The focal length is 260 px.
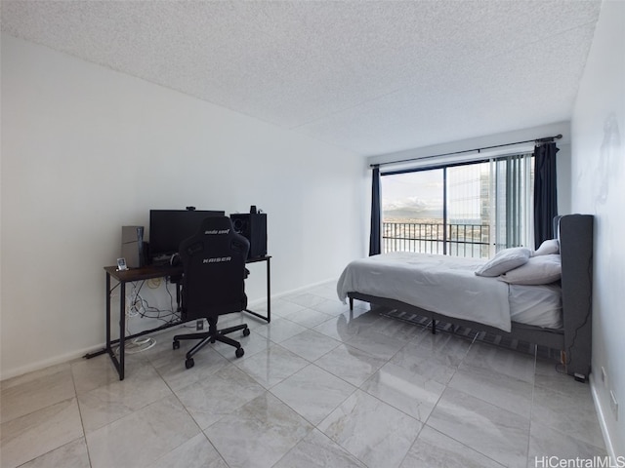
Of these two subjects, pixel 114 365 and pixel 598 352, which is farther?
pixel 114 365

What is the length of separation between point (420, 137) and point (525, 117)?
1351 millimetres

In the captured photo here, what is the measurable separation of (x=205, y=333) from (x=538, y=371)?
8.91ft

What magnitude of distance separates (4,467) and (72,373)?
0.85m

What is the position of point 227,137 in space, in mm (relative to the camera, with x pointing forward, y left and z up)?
(3225, 1051, 1183)

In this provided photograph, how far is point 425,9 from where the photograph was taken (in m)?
1.67

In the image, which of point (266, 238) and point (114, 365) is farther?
point (266, 238)

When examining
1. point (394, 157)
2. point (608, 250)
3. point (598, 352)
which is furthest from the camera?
point (394, 157)

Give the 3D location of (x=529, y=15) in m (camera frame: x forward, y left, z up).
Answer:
(1.72, -1.43, 1.44)

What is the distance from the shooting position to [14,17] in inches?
69.1

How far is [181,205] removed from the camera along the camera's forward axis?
9.30 feet

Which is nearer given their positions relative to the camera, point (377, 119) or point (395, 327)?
point (395, 327)

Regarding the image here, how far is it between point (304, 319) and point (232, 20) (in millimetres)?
2800

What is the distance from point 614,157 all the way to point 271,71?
2.45 metres

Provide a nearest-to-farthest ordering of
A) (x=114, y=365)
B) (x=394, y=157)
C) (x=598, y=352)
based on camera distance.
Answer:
(x=598, y=352)
(x=114, y=365)
(x=394, y=157)

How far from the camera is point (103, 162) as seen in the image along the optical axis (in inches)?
92.0

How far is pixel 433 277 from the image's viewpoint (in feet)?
8.47

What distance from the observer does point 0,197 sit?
1903 millimetres

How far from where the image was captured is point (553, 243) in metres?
2.70

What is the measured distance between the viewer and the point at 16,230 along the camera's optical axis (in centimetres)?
197

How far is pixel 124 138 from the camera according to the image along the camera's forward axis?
2453mm

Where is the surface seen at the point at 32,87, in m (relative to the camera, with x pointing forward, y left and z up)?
(2.02, 2.15, 1.13)

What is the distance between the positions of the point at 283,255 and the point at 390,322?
1764 millimetres
